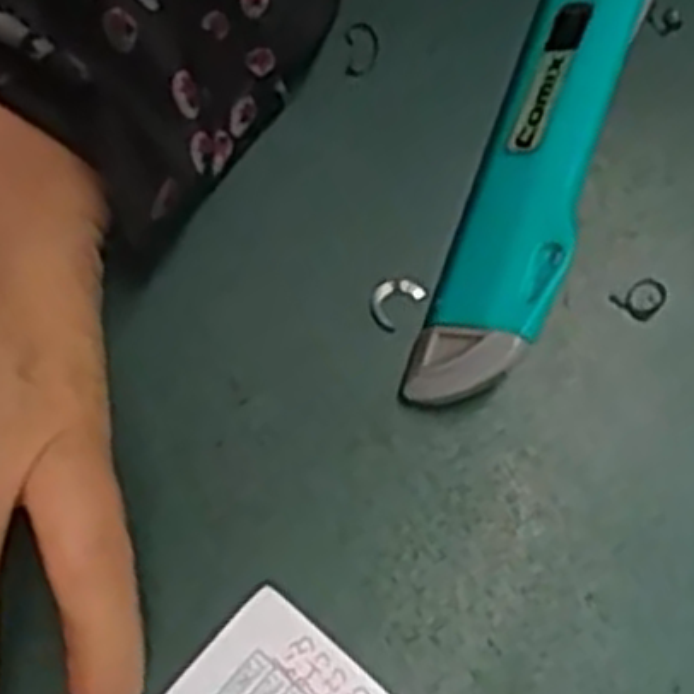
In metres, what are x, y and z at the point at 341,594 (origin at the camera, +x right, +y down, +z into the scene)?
(-0.001, 0.049, 0.242)

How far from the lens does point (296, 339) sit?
0.842 feet

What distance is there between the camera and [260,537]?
24.4 cm

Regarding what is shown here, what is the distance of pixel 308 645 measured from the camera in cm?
23.7

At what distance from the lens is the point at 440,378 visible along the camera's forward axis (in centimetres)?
24.3

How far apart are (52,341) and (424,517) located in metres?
0.081

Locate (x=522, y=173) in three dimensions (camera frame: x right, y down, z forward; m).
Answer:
(0.036, -0.035, 0.249)

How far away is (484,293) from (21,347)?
8.9 cm

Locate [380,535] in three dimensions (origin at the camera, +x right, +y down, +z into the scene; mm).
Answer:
(7, 38, 246)

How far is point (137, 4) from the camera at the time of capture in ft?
0.732

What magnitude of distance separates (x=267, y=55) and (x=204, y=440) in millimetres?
79

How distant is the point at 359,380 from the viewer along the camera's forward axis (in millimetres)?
254

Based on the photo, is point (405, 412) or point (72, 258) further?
point (405, 412)

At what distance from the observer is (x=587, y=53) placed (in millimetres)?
252

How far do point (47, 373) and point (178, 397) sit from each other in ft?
0.124

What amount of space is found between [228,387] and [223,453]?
0.014 meters

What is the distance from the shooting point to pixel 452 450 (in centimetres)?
25.0

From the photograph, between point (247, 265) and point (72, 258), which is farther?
point (247, 265)

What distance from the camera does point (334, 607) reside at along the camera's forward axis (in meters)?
0.241

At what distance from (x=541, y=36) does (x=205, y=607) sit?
0.138 meters
